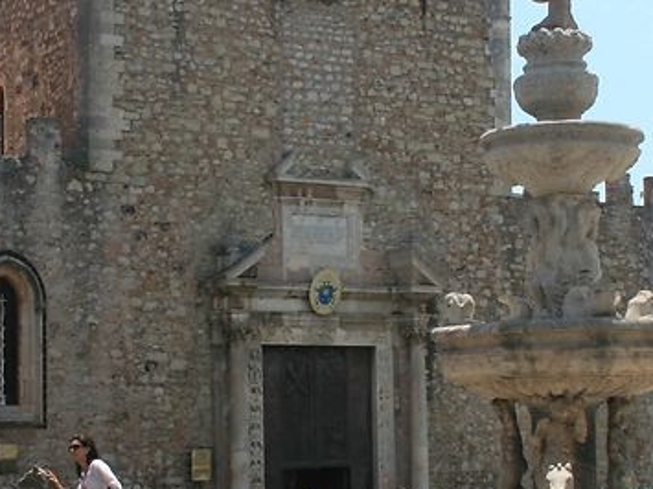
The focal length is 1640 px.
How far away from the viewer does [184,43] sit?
23876 millimetres

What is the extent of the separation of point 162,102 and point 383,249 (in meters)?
4.08

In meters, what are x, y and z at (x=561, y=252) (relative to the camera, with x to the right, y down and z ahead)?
(1.68, 0.06, 11.63)

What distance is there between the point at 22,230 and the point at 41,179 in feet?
2.53

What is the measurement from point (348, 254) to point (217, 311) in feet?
7.79

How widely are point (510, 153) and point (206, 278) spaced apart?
1226cm

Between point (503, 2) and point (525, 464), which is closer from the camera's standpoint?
point (525, 464)

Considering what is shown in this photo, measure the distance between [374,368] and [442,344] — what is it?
13276 millimetres

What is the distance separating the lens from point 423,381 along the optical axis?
2470 cm

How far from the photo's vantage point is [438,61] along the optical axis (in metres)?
25.9

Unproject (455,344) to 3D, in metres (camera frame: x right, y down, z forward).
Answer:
(0.90, 0.70, 11.33)

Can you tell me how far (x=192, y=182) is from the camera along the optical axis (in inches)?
935

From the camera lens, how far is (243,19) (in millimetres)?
24435

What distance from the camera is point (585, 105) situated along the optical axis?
12.0 metres

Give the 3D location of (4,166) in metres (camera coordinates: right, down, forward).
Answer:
(-4.37, -1.06, 22.52)

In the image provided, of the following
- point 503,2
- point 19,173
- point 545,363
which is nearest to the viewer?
point 545,363

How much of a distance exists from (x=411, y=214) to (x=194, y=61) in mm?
4128

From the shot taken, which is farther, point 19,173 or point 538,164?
point 19,173

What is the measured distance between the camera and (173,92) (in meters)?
23.7

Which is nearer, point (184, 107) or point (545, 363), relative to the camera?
point (545, 363)

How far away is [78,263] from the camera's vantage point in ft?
74.7

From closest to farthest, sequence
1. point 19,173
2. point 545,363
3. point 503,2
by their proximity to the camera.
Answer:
point 545,363 < point 19,173 < point 503,2

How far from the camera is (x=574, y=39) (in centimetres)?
1209
